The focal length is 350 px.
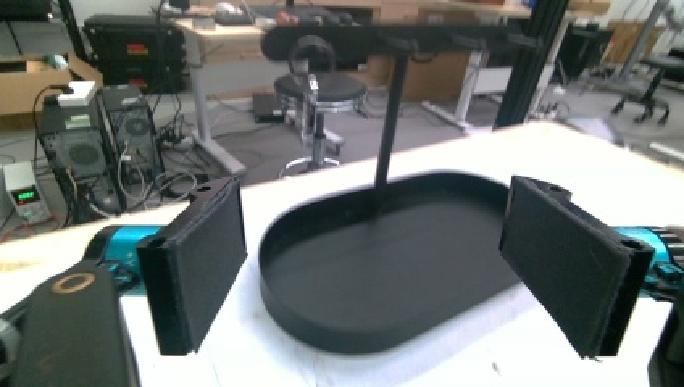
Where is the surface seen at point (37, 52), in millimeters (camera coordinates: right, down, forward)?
(-1841, -855, 2104)

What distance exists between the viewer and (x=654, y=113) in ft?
9.498

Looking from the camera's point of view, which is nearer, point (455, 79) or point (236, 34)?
point (236, 34)

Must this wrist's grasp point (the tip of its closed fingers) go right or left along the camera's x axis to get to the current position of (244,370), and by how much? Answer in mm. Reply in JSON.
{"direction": "left", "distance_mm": 75}

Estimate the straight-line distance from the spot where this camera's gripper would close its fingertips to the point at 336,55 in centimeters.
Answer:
18.3

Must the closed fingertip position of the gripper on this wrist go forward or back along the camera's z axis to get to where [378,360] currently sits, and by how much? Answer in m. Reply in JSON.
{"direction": "forward", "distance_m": 0.131}

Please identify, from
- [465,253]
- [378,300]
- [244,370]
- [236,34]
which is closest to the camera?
[244,370]

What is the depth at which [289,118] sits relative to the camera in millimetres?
2113

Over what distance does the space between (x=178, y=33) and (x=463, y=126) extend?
6.436 feet

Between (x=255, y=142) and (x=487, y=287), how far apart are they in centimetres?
176.2

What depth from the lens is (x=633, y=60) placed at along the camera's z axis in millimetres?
3388

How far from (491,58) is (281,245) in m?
2.293

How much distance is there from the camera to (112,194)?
126.1cm

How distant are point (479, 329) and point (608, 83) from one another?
4.163 m

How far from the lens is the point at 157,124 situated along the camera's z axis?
1962mm

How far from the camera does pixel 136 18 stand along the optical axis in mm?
2187

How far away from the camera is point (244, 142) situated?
189.2cm

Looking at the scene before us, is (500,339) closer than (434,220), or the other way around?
(500,339)

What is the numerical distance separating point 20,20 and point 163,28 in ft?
2.506

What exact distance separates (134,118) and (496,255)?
1427 millimetres

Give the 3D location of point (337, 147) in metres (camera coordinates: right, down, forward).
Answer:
(-0.024, -0.251, 1.910)

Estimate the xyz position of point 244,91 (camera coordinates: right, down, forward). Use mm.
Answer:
(-679, -712, 2425)

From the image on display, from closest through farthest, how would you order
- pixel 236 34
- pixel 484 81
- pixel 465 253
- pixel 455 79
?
pixel 465 253 < pixel 236 34 < pixel 484 81 < pixel 455 79

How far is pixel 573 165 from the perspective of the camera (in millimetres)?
535

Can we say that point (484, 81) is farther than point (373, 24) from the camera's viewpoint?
Yes

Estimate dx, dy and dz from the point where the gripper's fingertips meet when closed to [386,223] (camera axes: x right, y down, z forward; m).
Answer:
(0.037, 0.024, 0.260)

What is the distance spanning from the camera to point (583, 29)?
10.851 feet
